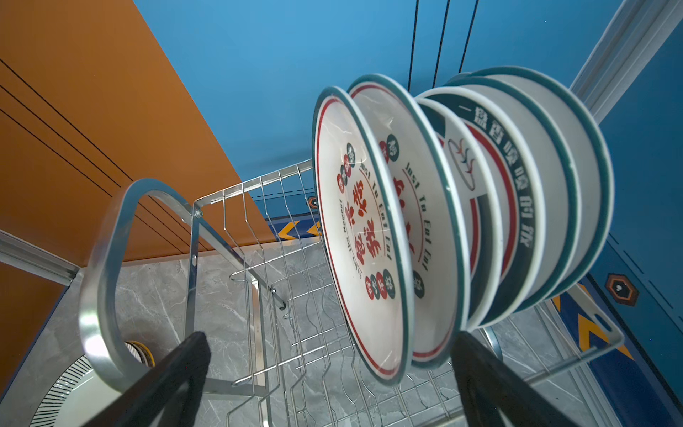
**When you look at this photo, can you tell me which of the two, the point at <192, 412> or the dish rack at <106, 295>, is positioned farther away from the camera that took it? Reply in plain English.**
Farther: the dish rack at <106, 295>

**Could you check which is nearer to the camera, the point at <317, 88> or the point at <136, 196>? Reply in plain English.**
The point at <136, 196> is nearer.

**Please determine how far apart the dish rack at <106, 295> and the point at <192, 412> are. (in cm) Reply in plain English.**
Looks like 10.4 cm.

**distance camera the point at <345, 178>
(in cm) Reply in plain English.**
Estimated at 20.7 cm.

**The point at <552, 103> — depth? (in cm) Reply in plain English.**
That's 13.8 cm.

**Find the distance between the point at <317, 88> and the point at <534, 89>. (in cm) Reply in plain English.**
~27.3 cm

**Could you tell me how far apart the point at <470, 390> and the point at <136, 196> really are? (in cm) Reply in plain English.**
I'd say 24.7 cm.

